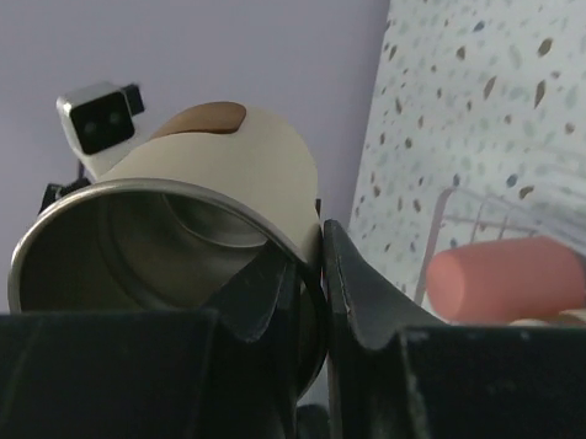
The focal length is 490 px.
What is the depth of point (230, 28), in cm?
72.7
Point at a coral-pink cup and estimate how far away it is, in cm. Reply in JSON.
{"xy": [502, 280], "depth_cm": 35.8}
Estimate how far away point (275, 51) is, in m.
0.757
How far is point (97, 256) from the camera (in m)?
0.145
